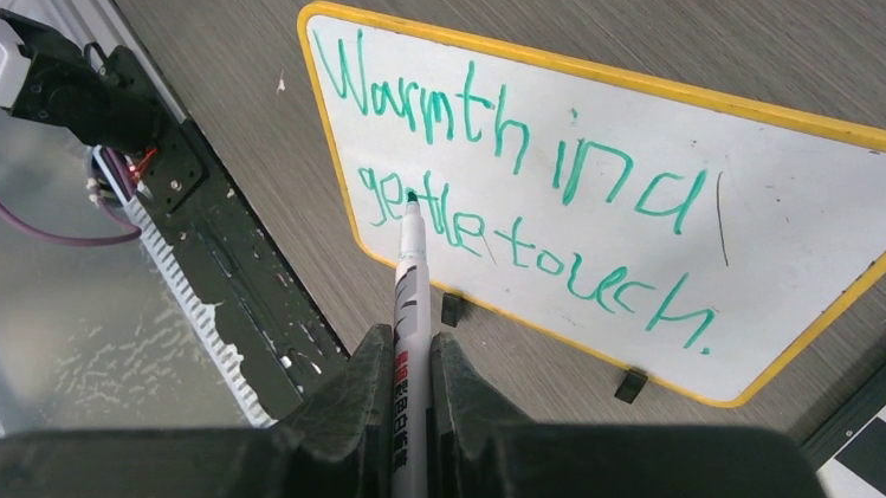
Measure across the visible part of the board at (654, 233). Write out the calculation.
Physical span ≈ 30.1 cm
Edges: (333, 159), (871, 284)
Apparent span = √((871 − 333)² + (284 − 159)²) = 552 px
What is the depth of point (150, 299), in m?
0.552
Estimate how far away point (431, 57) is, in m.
0.249
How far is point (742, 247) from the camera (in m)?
0.235
